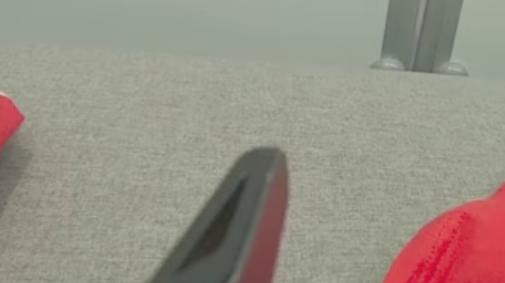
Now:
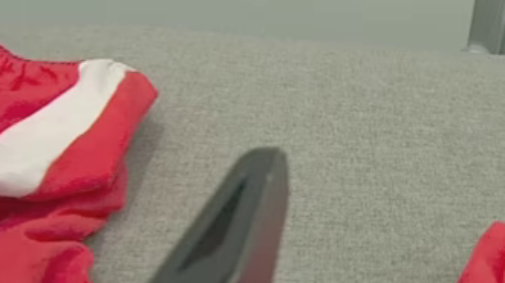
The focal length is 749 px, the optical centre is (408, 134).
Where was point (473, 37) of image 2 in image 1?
[386, 49]
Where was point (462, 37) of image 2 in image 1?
[374, 50]
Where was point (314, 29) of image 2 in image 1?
[223, 40]
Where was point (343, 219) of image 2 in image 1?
hidden
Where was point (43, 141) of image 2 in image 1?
out of view
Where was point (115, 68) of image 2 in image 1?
out of view
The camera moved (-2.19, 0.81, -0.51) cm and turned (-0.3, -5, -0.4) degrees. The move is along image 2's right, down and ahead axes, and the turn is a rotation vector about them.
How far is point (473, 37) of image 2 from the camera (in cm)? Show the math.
In image 1: (386, 49)
Lens distortion: small
Without the rotation = (386, 49) rotated by (0.3, 5, 0.4) degrees = (452, 45)
Parallax in x = 452 - 473 = -21 px
Pixels from centre = 452 - 408 = 44 px
Depth = (focal length * move right - pixels from centre * move ahead) / parallax = (749 * (-2.19) - 44 * (-0.51)) / (-21) = (-1640.31 - (-22.44)) / (-21) = -1617.87 / (-21) = 77.0 cm
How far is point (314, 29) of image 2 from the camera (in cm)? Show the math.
In image 1: (223, 40)
Lens distortion: small
Without the rotation = (223, 40) rotated by (0.3, 5, 0.4) degrees = (292, 37)
Parallax in x = 292 - 314 = -22 px
Pixels from centre = 292 - 408 = -116 px
Depth = (focal length * move right - pixels from centre * move ahead) / parallax = (749 * (-2.19) - (-116) * (-0.51)) / (-22) = (-1640.31 - 59.16) / (-22) = -1699.47 / (-22) = 77.2 cm
